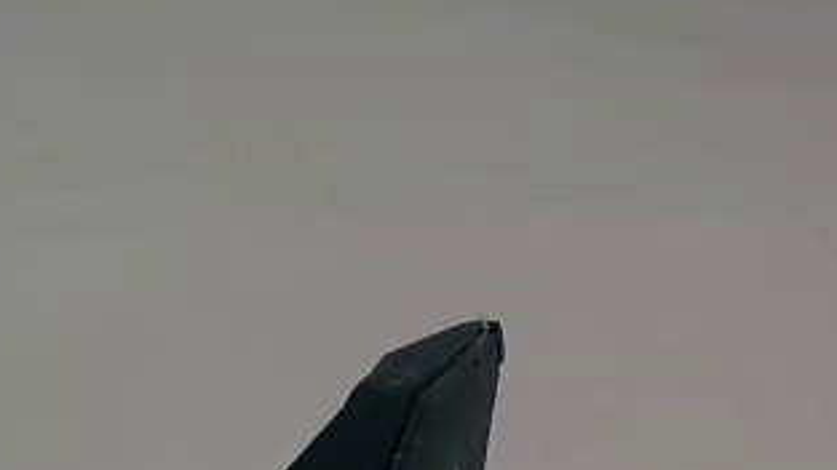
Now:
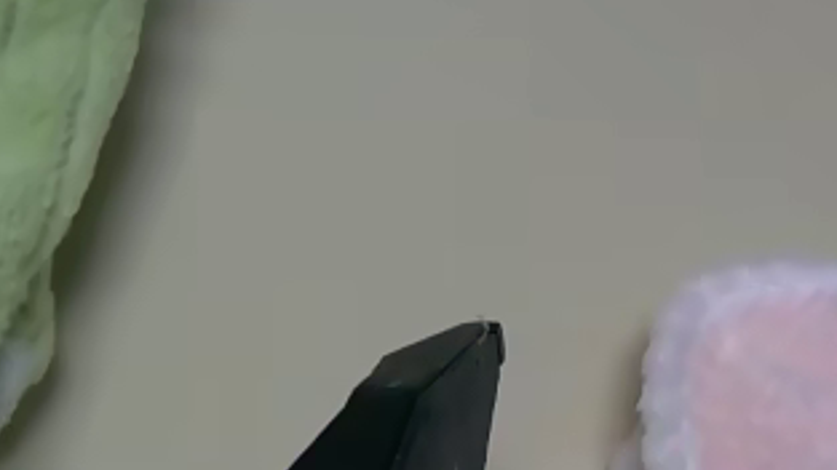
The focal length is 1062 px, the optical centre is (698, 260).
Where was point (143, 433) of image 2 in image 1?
out of view
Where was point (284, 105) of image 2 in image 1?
out of view
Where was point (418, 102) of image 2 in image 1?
out of view
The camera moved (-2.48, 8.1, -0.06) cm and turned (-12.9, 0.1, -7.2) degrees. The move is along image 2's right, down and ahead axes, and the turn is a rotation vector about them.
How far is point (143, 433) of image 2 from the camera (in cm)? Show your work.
Same point in image 1: out of view, so can't triangulate
Depth by eye ≈ 18.1 cm
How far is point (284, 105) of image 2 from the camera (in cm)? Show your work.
Same point in image 1: out of view, so can't triangulate
Depth by eye ≈ 24.6 cm
